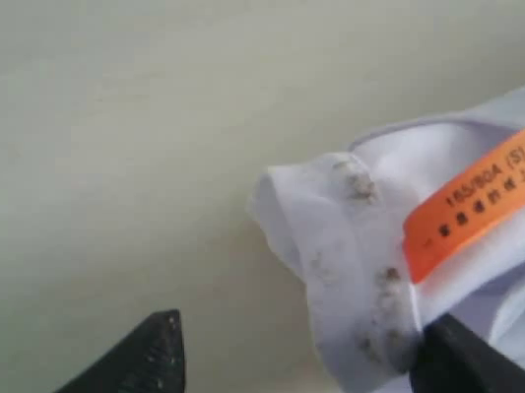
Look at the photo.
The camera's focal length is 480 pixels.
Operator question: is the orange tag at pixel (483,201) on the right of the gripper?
Yes.
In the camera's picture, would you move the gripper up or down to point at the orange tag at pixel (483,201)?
Move the hand up.
